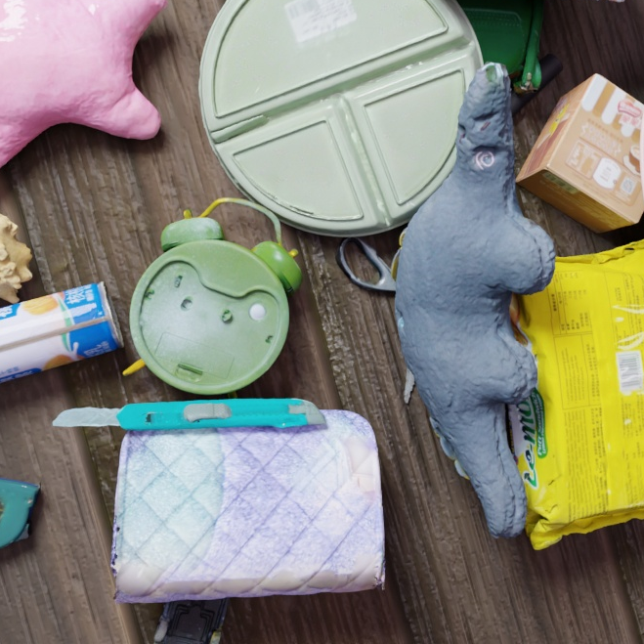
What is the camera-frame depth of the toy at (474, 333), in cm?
69.1
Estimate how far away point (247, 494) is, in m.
0.634
